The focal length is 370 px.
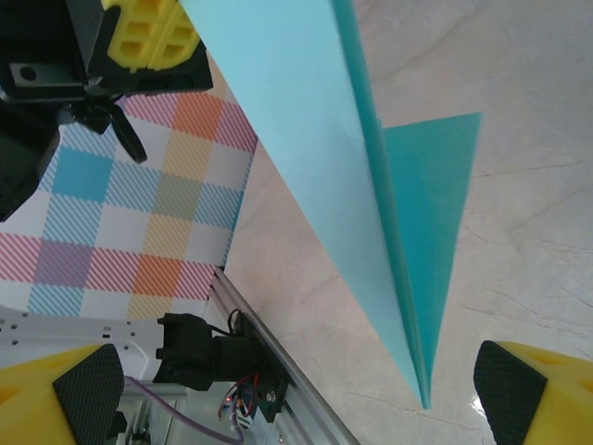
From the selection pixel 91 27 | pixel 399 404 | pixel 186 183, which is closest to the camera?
pixel 91 27

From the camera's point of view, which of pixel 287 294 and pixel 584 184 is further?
pixel 287 294

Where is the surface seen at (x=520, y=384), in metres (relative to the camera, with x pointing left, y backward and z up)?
(-0.048, -0.075, -0.034)

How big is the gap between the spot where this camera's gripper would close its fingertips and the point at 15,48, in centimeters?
17.9

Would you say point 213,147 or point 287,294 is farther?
point 213,147

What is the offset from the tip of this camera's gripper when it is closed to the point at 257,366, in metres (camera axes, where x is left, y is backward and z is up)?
(0.050, -0.414, -0.164)

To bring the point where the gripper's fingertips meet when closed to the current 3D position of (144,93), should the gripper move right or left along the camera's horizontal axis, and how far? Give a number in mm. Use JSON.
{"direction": "left", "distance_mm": 79}

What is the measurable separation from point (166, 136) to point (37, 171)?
0.49 meters

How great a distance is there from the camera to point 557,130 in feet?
0.76

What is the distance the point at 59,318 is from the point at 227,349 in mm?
208

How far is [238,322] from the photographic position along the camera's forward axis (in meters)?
0.61

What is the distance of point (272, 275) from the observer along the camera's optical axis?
21.92 inches

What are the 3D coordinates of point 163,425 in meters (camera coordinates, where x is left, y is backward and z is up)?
(0.341, -0.957, -0.533)

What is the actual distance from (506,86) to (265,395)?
1.431 feet

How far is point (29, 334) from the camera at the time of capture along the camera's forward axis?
1.276ft

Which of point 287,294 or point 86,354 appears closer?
point 86,354

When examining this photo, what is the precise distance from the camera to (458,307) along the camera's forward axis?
0.27m

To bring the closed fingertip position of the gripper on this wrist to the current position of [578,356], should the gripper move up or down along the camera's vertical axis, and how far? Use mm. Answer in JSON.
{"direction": "down", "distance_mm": 38}

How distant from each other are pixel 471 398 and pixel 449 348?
3.5cm

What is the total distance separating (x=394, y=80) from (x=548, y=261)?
250 millimetres

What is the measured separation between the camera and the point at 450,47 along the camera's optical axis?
0.33 m

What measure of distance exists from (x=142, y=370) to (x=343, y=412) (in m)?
0.25

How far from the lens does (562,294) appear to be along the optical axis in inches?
8.31

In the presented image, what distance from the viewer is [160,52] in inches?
6.22

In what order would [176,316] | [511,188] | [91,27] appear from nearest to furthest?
[91,27] → [511,188] → [176,316]

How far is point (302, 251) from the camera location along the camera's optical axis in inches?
19.38

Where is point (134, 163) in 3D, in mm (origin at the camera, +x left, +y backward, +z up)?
(306, -706, 117)
